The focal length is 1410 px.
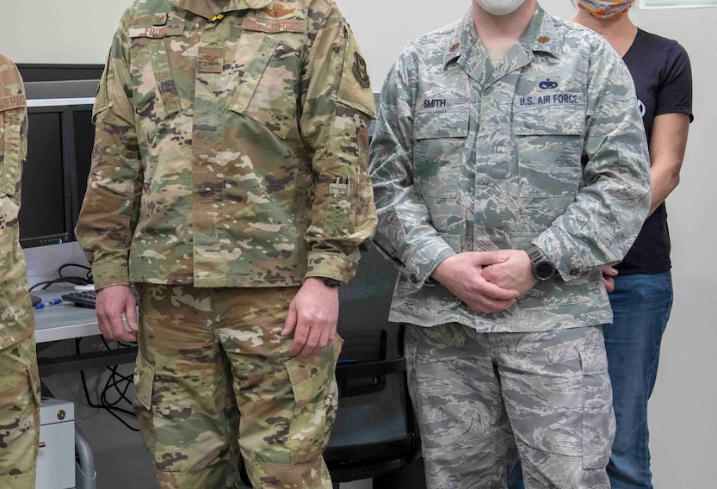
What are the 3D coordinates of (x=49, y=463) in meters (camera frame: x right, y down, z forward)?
(-0.63, 0.45, 2.83)

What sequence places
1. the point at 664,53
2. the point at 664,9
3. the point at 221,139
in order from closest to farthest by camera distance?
the point at 221,139 → the point at 664,53 → the point at 664,9

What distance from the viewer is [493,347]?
8.27ft

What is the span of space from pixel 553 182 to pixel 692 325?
143 cm

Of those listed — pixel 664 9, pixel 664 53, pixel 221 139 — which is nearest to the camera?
pixel 221 139

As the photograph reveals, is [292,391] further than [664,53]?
No

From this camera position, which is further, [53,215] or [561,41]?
[53,215]

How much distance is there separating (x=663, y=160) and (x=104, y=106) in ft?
3.67

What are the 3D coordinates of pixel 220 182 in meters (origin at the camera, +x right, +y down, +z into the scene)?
(-0.24, -0.11, 2.44)

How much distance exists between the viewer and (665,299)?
9.56 feet

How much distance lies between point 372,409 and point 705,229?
1135 millimetres

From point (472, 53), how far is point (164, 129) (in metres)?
0.56

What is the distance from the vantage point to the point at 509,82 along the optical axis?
2.51 metres

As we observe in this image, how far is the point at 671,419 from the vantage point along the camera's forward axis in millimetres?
3858

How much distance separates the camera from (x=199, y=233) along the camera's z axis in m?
2.43

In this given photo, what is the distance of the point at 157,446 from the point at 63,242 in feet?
2.87

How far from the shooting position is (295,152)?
2.48 meters

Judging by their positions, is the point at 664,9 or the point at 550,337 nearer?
the point at 550,337

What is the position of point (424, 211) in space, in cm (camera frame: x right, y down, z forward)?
(12, -6, 258)

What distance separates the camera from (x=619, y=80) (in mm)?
2530

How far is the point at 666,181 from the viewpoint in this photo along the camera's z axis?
2873mm

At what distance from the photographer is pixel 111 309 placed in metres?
2.53

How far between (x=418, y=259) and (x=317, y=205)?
21cm
